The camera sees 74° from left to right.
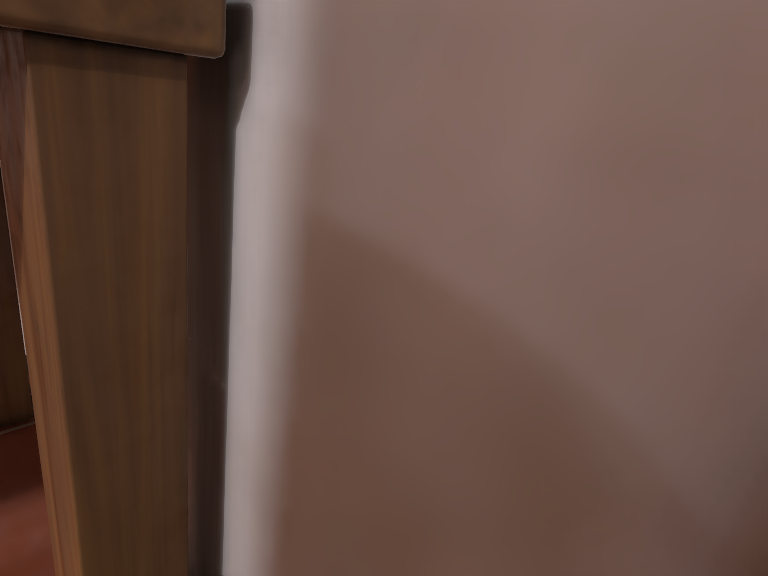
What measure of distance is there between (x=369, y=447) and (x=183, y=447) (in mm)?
168

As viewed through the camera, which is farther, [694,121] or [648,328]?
[648,328]

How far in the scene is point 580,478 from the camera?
0.213m

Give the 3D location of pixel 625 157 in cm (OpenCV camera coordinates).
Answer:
(8.5, -4.6, 17.9)

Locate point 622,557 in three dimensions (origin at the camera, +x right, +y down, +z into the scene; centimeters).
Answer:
(9.6, 10.9, 20.6)

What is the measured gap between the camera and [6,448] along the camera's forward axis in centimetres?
72.7

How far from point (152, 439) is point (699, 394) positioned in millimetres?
341

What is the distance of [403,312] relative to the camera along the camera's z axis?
0.266 meters

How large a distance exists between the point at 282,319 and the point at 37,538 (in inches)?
20.03

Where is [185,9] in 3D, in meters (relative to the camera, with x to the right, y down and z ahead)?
(-0.106, -0.149, 0.273)

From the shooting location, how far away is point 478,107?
0.707ft

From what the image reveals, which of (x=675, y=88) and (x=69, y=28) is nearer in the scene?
(x=675, y=88)

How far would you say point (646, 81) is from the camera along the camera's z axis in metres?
0.171

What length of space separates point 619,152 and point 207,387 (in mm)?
378

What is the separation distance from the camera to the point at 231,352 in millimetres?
402

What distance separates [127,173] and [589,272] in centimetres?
25.1

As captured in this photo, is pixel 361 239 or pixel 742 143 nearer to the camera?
pixel 742 143

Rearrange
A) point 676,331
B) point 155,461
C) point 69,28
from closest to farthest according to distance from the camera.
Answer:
point 676,331, point 69,28, point 155,461

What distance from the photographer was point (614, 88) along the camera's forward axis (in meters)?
0.178

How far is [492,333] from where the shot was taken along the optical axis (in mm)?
231

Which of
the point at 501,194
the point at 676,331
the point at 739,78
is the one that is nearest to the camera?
the point at 739,78

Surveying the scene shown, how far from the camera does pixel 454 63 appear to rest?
220mm

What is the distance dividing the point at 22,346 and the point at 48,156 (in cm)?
62.3
